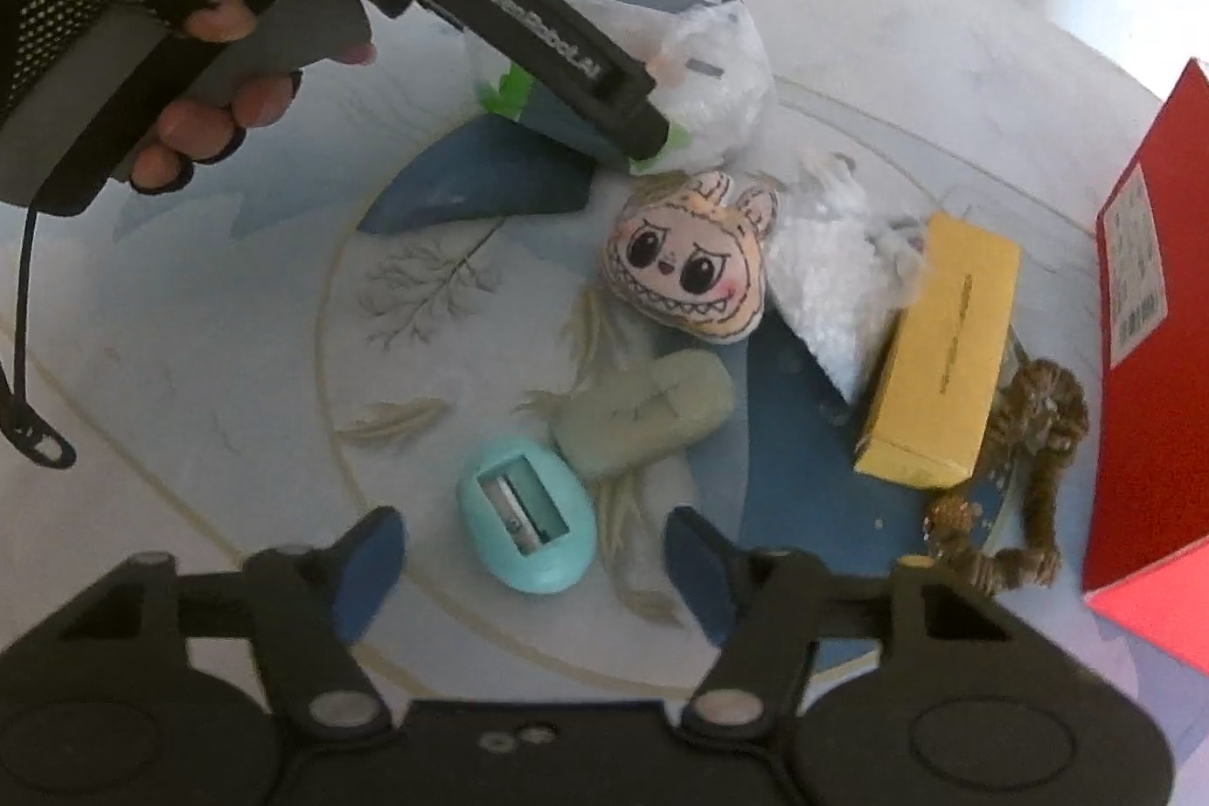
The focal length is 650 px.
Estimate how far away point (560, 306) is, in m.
0.205
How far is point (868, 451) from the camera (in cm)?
15.7
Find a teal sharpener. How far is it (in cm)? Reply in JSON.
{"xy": [527, 525], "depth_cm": 15.2}
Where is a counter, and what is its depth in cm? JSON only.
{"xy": [204, 333], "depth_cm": 20.5}
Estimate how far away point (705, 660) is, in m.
0.149
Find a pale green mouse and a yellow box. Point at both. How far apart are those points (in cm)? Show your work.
Pale green mouse: at (645, 416), depth ≈ 16.7 cm
Yellow box: at (942, 350), depth ≈ 14.7 cm
Offset in the image plane ≈ 8.0 cm
Depth offset = 16.7 − 14.7 = 2.0 cm
Distance = √(offset in the image plane² + depth offset²) = √(8.0² + 2.0²) = 8.2 cm
